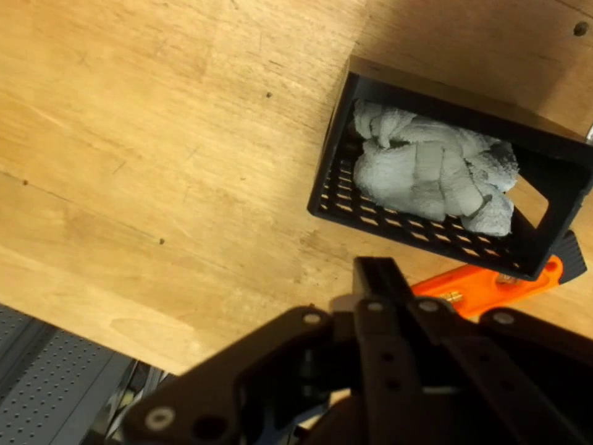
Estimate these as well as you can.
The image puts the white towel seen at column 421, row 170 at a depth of 27 cm.
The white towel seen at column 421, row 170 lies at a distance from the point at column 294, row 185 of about 14 cm.
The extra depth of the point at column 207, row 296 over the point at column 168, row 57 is 9 cm.
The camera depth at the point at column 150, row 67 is 36 cm.
